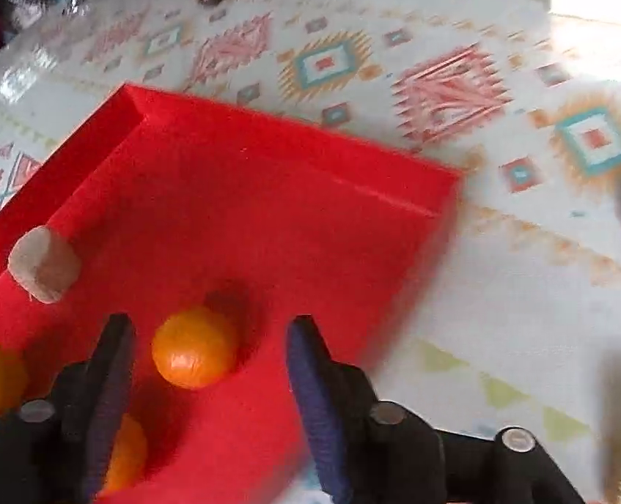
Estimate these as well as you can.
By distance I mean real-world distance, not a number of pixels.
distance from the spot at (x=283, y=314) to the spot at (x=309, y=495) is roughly 3.0 in
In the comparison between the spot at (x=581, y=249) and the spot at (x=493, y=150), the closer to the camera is the spot at (x=581, y=249).
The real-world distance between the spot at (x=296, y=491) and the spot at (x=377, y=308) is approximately 3.1 in.
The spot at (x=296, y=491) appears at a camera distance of 6.0 in.
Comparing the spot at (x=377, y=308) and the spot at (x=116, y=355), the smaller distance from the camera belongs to the spot at (x=116, y=355).
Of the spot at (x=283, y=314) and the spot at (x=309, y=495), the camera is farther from the spot at (x=283, y=314).
